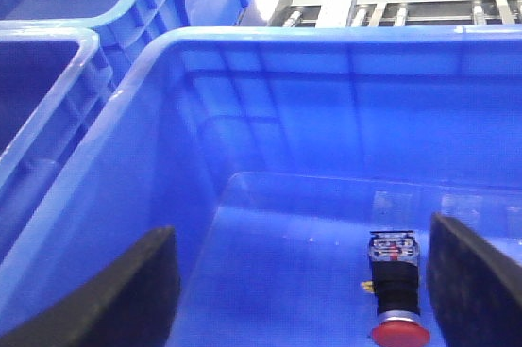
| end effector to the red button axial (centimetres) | 13 |
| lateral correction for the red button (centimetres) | 6 to the right |
